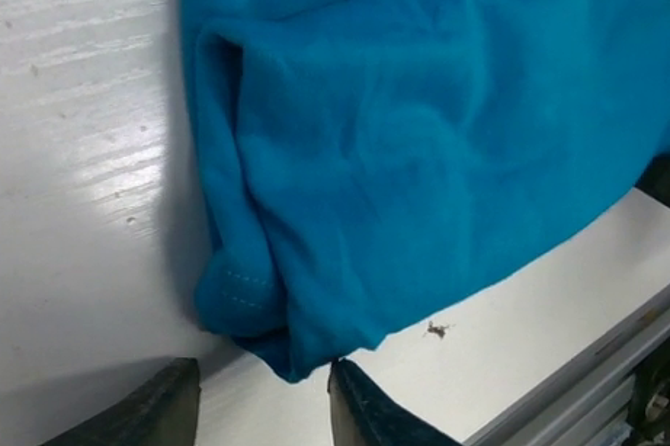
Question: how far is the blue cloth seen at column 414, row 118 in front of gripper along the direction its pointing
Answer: approximately 3.9 cm

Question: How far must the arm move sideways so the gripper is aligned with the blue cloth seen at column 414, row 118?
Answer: right: 3.7 cm

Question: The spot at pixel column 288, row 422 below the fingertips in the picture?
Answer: yes

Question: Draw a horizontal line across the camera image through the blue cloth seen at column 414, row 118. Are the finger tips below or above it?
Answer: below

